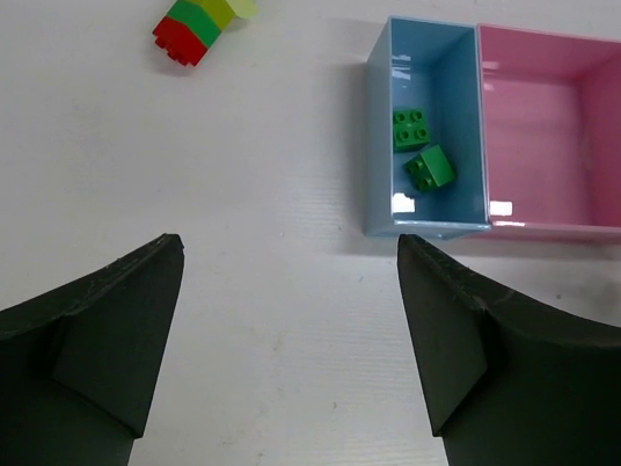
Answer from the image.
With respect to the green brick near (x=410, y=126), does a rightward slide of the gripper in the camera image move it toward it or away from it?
toward it

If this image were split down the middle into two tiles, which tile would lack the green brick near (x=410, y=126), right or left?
left

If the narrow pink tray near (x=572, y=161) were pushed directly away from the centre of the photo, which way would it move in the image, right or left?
right

